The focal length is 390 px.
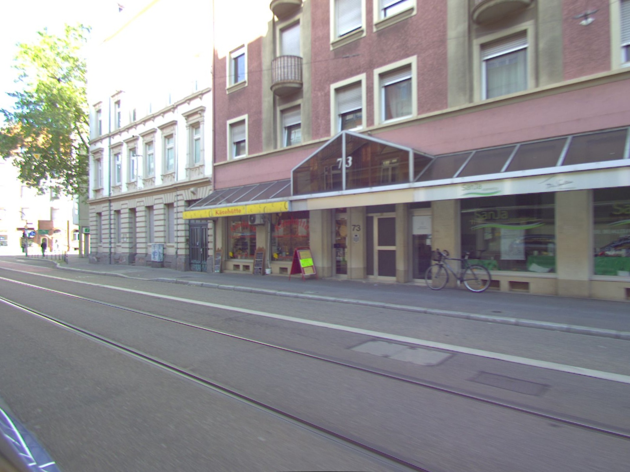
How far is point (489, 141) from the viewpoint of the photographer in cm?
1005

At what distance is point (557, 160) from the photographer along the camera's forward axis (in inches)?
358

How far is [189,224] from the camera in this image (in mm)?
20286

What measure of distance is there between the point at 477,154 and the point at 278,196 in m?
6.57

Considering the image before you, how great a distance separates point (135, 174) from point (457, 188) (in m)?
20.8

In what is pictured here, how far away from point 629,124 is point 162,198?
2053 centimetres

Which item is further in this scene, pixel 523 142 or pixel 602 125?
pixel 523 142

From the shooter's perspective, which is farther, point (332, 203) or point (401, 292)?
point (332, 203)

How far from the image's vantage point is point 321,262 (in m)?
14.0

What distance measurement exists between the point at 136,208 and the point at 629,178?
23.8 meters

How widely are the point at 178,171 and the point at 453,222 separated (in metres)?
14.9

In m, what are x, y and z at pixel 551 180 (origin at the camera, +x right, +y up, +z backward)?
(4.80, 1.10, -7.84)

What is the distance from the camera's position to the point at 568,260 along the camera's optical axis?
887 centimetres

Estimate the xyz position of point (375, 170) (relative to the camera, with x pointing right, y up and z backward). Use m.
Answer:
(1.95, 2.05, -12.55)

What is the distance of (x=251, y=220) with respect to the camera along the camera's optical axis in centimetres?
1619

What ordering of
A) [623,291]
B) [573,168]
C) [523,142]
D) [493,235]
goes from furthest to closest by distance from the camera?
[493,235], [523,142], [623,291], [573,168]

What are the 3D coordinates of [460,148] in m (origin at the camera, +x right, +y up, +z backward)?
(3.96, 2.32, -10.56)

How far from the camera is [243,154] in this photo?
17456 mm

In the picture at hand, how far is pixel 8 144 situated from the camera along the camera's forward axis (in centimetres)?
3050

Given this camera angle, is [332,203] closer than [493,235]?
Yes

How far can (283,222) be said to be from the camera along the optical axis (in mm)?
18778

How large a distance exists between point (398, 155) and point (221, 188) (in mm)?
9278

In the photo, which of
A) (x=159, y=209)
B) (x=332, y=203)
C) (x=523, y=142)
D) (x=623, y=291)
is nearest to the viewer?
(x=623, y=291)
